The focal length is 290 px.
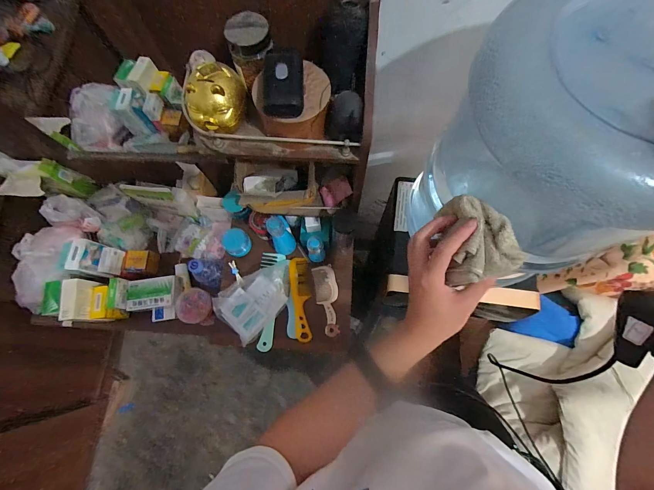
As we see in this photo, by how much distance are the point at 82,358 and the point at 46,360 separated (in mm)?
136

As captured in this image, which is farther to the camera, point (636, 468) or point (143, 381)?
point (143, 381)

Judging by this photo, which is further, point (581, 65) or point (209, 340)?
point (209, 340)

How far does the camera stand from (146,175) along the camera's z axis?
2.631ft

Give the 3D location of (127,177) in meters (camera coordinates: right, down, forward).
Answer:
(-0.552, -0.187, 0.811)

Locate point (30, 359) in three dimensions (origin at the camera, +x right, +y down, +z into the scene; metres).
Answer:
(-1.111, 0.429, 1.095)

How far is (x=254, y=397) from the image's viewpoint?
1.41 metres

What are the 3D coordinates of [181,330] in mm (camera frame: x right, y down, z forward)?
(-703, 415, 1413)

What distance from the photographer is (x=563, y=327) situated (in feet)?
3.00

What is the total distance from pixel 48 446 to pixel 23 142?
50.35 inches

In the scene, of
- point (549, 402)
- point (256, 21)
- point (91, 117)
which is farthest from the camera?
point (91, 117)

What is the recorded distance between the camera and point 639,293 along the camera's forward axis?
0.26 m

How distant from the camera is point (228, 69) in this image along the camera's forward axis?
15.82 inches

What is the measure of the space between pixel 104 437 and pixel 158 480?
0.33 m

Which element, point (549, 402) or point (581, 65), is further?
point (549, 402)

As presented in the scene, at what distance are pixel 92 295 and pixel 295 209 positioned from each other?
58.8cm

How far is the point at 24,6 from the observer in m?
1.05

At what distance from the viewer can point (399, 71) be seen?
492 mm

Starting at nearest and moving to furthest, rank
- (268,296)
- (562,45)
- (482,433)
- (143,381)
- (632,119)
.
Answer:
(632,119) < (562,45) < (482,433) < (268,296) < (143,381)

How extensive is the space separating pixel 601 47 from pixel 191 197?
0.85 meters

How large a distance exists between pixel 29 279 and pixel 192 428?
101.0cm

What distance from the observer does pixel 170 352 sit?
144.4cm

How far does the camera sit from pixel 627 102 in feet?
0.76
